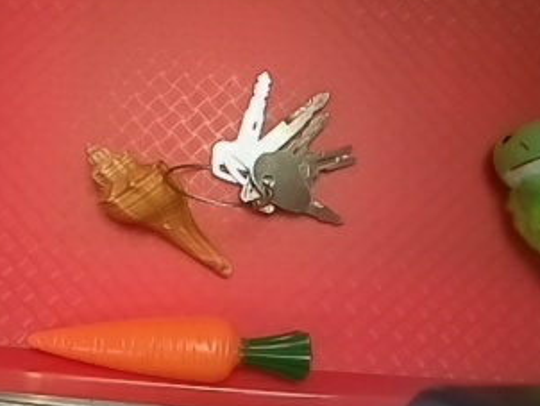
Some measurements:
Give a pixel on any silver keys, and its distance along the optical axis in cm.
(276,165), 28.5 centimetres

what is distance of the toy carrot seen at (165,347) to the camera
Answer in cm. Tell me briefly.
Looking through the camera, the toy carrot seen at (165,347) is about 25.9 centimetres away.

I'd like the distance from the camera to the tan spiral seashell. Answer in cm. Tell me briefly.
The camera sees the tan spiral seashell at a depth of 27.2 centimetres.

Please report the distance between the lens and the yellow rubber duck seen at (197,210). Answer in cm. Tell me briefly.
I can't tell, because I don't see any yellow rubber duck.

